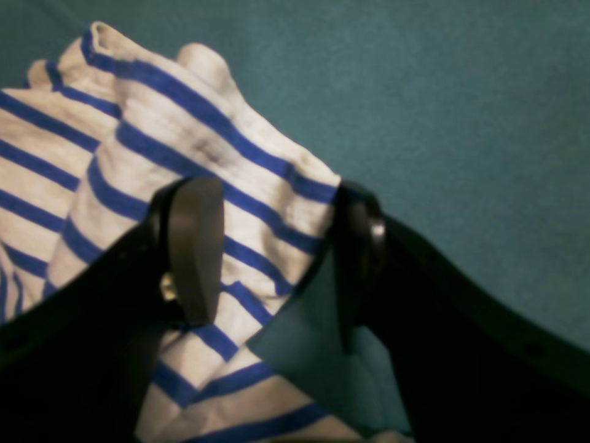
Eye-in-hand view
**Next, the distance between the surface at column 480, row 264 and the surface at column 367, row 82. (Unit: mm) Digits only.**
63

**Which is at less depth: the surface at column 12, row 298 or the surface at column 480, row 264?**
surface at column 480, row 264

**Would you say the surface at column 292, row 260 sits under 48 mm away from the camera?**
nope

**How far are the surface at column 12, row 298 and the surface at column 257, row 175 from each other, in mm? Digits only.**
119

**i need the depth for the surface at column 257, row 175
(Unit: mm) Digits only.**
115

